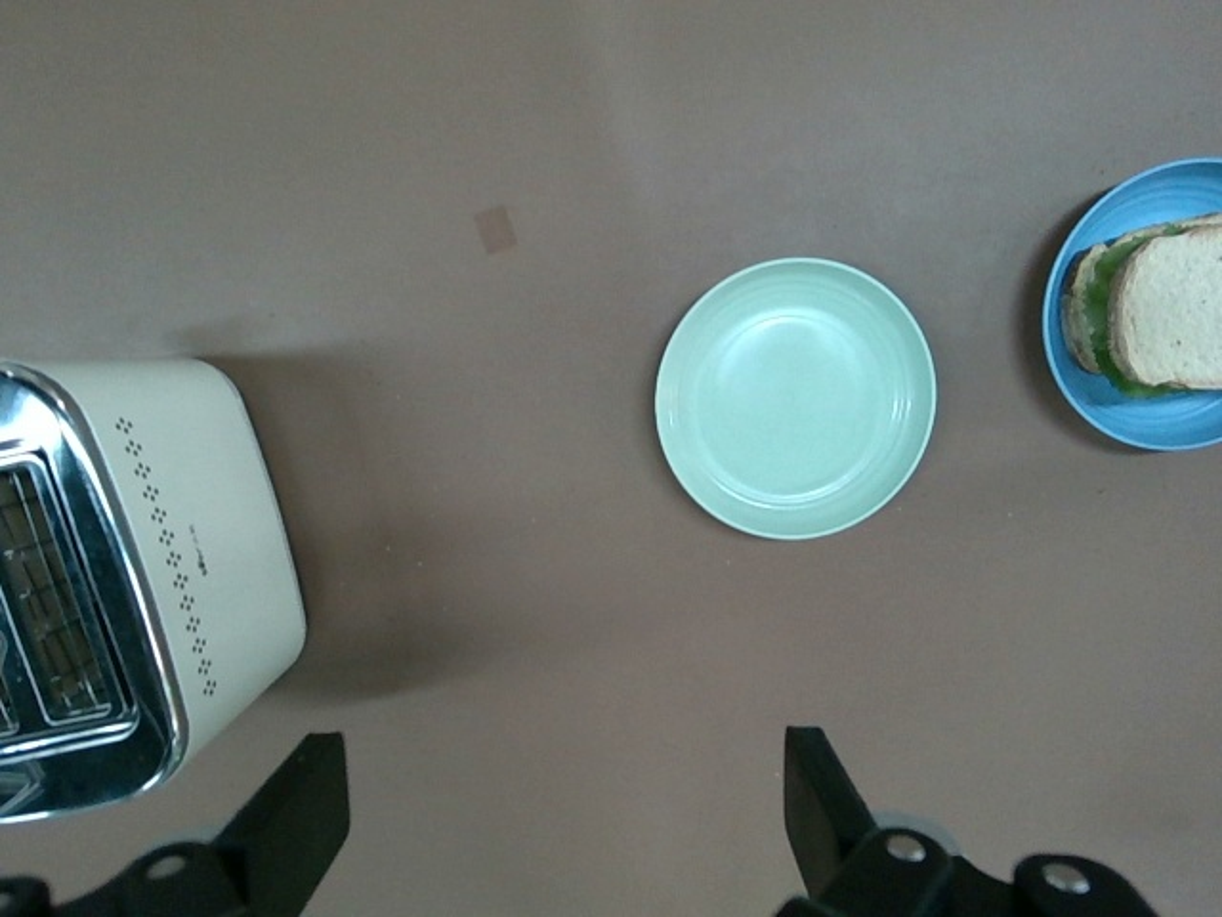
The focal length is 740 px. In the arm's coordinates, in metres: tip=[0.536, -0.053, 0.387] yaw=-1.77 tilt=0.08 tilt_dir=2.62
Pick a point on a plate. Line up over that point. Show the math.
Plate: at (795, 396)
Spot straight below the gripper: (617, 460)
Gap right in the picture ≈ 0.132 m
Gap up in the picture ≈ 0.046 m
Picture right, in the arm's axes = (cos(yaw), sin(yaw)) = (cos(-1.77), sin(-1.77)) = (-0.198, -0.980)
Picture up, in the arm's axes = (-sin(yaw), cos(yaw)) = (0.980, -0.198)
Move = gap right * picture right + gap up * picture up = 0.132 * (-0.198, -0.980) + 0.046 * (0.980, -0.198) = (0.019, -0.138) m
Goal = tip + move = (0.536, -0.053) + (0.019, -0.138) = (0.555, -0.191) m
Distance to move = sqrt(0.019^2 + (-0.138)^2) = 0.139 m
Lined up before the move (within 0.02 m)? 0.139 >= 0.02, so no
